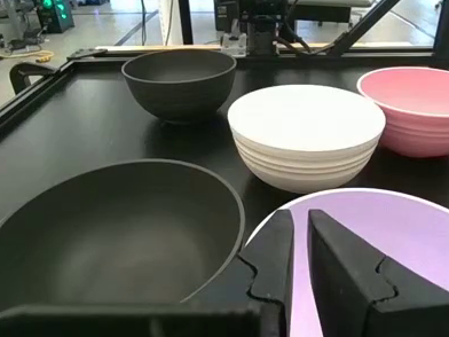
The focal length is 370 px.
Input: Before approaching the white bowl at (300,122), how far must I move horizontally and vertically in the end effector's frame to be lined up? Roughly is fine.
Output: right 0.03 m, down 0.04 m
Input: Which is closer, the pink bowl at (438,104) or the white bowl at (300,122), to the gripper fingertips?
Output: the white bowl
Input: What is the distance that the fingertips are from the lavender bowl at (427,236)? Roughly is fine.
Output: 0.17 m
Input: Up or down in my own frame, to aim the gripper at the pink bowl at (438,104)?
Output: down
